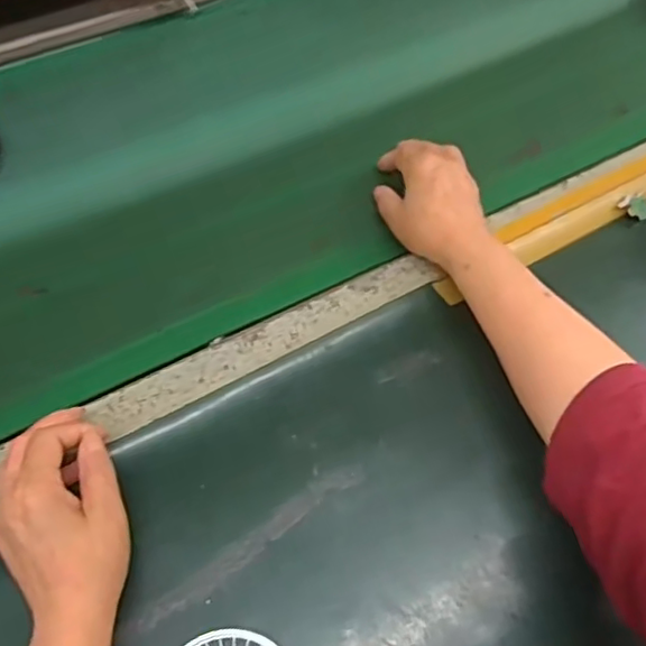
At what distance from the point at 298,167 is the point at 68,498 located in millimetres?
469

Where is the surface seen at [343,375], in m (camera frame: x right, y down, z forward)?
(0.016, 0.040, 0.501)

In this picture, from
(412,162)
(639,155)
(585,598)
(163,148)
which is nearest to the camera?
(585,598)

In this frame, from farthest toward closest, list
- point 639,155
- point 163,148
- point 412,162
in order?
point 163,148, point 639,155, point 412,162

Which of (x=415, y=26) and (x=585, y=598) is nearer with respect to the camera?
(x=585, y=598)

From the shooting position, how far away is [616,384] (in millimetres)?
393

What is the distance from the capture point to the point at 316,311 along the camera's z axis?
530mm

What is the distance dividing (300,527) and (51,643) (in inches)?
6.49

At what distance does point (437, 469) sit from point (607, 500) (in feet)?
0.425

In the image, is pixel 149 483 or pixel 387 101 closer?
pixel 149 483

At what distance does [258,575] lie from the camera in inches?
16.51

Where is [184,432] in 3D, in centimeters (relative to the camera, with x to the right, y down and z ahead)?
(-9.8, 7.8, 46.7)

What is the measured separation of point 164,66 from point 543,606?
0.617 metres

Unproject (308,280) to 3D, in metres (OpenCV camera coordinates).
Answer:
(-0.016, -0.045, 0.756)

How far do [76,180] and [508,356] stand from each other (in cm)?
43.6

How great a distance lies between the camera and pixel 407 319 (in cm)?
53.1

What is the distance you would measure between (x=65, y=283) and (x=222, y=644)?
14.80 inches

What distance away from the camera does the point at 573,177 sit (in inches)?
24.42

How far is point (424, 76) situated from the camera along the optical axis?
30.03 inches

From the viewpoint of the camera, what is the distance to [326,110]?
2.455 ft

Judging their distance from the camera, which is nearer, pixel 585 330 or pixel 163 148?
pixel 585 330

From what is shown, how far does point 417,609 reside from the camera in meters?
0.416

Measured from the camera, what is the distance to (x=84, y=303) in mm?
638
